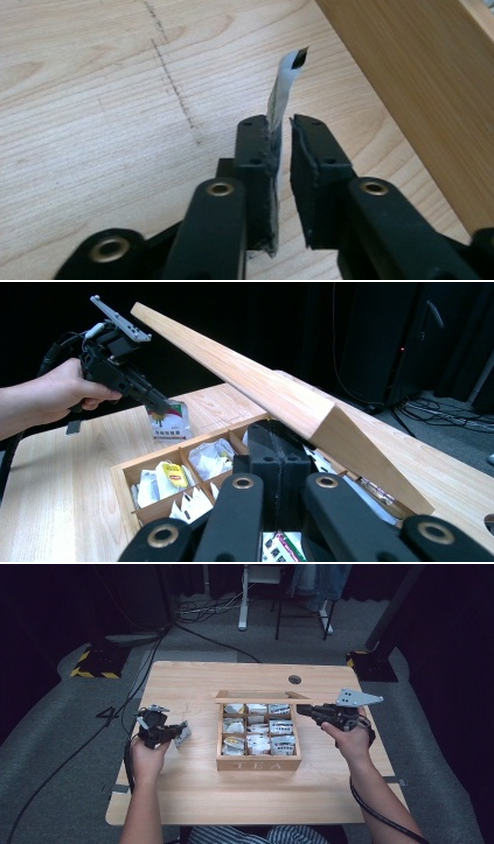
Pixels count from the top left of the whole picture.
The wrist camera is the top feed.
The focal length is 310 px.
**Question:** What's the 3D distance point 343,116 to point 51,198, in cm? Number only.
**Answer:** 16.4

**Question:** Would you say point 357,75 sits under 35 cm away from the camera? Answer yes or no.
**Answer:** Yes.

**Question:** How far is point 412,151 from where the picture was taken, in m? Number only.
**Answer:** 0.188

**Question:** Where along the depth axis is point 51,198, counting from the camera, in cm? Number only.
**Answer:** 14.4

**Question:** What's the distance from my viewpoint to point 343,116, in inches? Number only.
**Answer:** 7.5

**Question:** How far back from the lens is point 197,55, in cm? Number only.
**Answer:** 19.0

